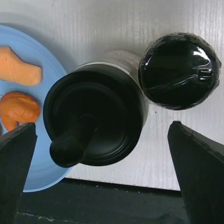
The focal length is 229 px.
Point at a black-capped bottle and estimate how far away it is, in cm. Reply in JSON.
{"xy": [180, 70], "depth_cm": 11.7}
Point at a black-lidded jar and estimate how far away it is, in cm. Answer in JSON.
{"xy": [93, 110], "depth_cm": 13.0}
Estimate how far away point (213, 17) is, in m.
0.200
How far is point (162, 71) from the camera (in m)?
0.119
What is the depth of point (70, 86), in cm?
13.1
